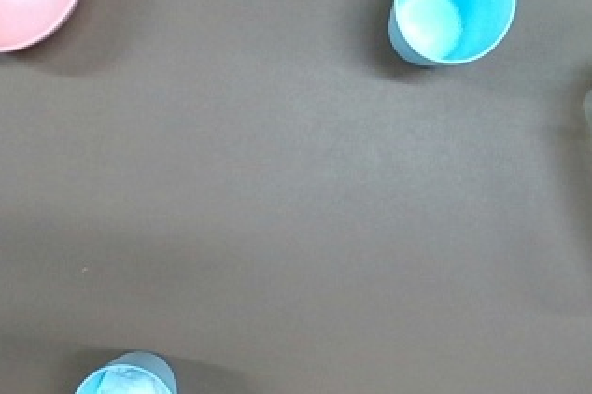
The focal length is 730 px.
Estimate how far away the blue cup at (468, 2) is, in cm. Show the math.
Real span ≈ 8.3 cm
Endpoints: (394, 2), (516, 2)
Span in pixels = 516 - 394 = 122 px
Depth = focal length × real span / span in pixels = 730 × 8.3 / 122 = 49.7 cm
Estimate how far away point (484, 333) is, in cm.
56.8
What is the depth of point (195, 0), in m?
0.539
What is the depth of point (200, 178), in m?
0.560
